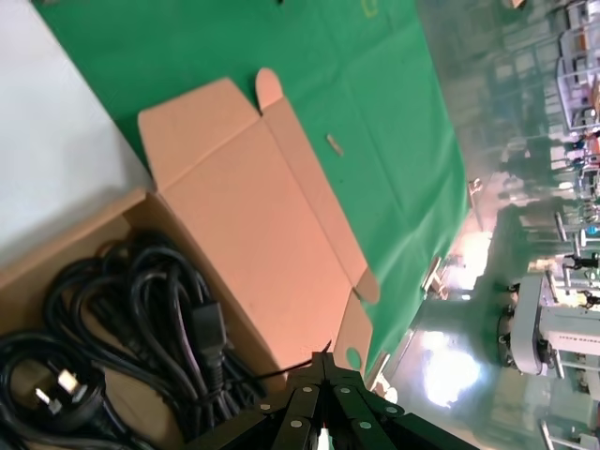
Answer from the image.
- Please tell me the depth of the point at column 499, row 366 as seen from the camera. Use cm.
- Roughly 307.5 centimeters
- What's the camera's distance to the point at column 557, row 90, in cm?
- Roughly 504.3 centimeters
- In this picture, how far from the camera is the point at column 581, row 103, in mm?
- Roughly 5223 millimeters
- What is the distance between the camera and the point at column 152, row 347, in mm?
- Roughly 227 millimeters
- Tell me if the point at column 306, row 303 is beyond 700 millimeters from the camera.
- No
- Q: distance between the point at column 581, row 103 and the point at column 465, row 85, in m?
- Roughly 3.662 meters
